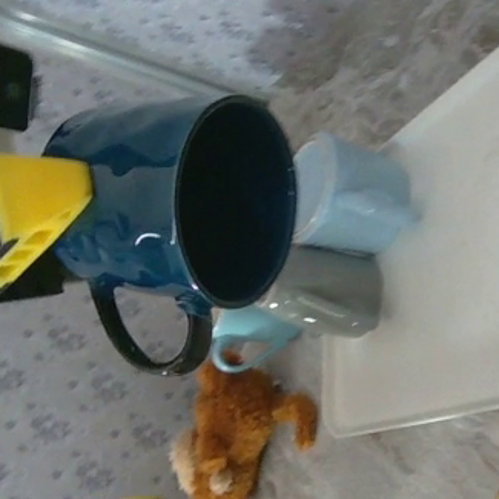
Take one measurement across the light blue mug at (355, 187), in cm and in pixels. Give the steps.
Physical size ~ 9.1 cm
Endpoints: (346, 249), (361, 147)
Size in pixels = sqrt((361 - 346)**2 + (249 - 147)**2) = 103 px
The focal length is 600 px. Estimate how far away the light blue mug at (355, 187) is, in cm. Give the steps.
Depth = focal length * physical size / size in pixels = 600 * 9.1 / 103 = 53.0 cm
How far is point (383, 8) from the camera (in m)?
0.661
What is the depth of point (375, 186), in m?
0.518
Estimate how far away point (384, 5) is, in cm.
66.2
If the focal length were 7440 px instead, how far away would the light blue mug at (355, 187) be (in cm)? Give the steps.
Depth = focal length * physical size / size in pixels = 7440 * 9.1 / 103 = 657.3 cm
